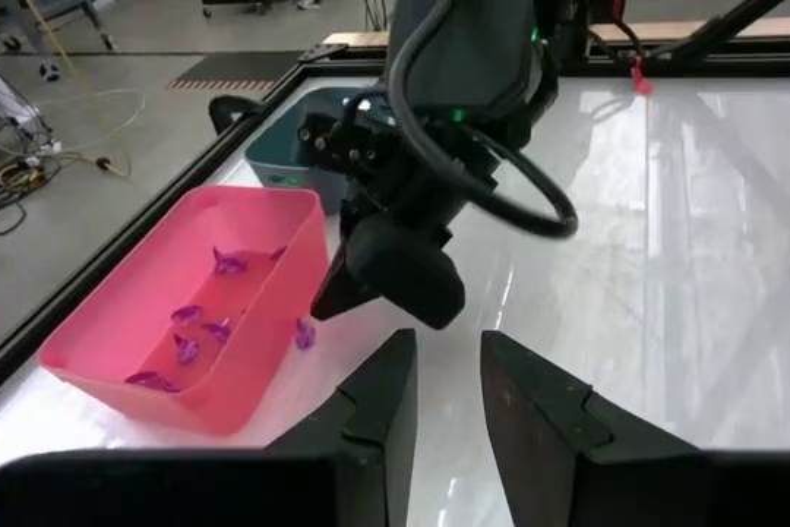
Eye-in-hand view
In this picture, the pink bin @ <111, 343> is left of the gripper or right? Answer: left
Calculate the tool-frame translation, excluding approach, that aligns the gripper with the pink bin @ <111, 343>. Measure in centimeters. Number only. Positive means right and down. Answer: -21.9, 10.8
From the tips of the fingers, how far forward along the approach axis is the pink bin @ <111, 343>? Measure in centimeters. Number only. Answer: 19.6
